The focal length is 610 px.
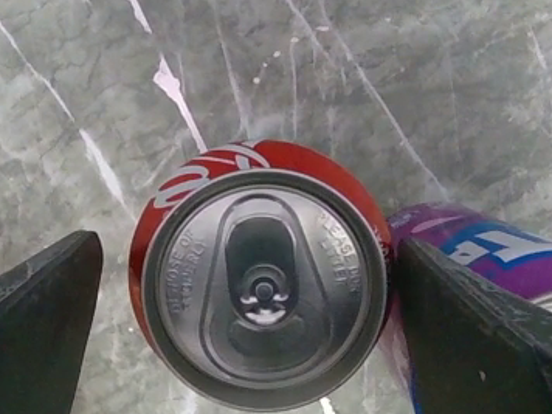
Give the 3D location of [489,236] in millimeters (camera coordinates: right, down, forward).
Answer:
(60, 8, 174)

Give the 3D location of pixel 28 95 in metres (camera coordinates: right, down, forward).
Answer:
(-0.099, -0.045, 0.237)

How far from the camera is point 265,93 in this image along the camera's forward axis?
242mm

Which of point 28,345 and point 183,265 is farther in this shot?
point 183,265

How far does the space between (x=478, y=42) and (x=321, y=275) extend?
0.502 feet

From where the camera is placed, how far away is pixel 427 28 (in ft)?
0.793

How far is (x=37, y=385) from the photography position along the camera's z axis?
10.9 centimetres

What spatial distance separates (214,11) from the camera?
23.7 cm

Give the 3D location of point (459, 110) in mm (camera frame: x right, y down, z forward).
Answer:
(74, -39, 246)

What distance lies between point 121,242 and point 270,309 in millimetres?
128

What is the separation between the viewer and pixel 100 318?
249 millimetres

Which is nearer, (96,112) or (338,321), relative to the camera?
(338,321)

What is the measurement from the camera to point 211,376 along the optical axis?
13.8cm

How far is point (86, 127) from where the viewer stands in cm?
24.0

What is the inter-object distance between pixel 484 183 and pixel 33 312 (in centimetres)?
19.5

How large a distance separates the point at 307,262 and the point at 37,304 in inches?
2.22

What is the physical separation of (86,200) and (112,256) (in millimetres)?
25

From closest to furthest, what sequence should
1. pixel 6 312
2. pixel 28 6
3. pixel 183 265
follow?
pixel 6 312
pixel 183 265
pixel 28 6

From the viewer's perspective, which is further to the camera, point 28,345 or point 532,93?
point 532,93

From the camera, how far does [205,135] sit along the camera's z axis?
0.794 feet

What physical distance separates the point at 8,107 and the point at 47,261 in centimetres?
14.4

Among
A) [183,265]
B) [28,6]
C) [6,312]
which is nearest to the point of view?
[6,312]

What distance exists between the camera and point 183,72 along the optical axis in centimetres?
23.9
